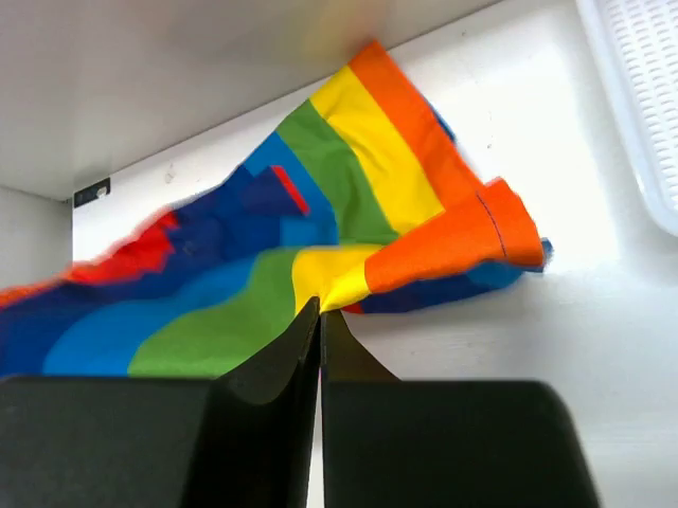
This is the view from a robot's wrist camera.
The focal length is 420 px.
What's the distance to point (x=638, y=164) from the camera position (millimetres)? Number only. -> 339
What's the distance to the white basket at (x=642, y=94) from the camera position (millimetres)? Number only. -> 422
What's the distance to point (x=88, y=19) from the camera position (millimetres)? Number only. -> 444
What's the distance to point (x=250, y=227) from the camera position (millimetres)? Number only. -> 591
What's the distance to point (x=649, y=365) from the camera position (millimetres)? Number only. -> 392
